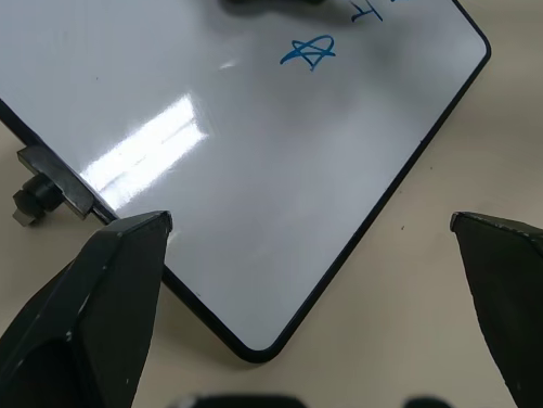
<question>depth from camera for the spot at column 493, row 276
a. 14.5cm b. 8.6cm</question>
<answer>b</answer>
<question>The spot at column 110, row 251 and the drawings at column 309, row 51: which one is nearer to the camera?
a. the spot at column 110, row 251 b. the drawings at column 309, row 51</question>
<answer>a</answer>
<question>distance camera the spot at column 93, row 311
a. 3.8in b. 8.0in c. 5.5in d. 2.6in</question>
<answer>d</answer>
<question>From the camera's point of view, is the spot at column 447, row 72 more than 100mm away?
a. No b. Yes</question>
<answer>b</answer>
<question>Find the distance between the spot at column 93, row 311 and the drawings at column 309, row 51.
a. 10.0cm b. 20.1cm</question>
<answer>b</answer>
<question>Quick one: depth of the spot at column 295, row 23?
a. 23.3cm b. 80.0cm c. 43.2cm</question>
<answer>a</answer>
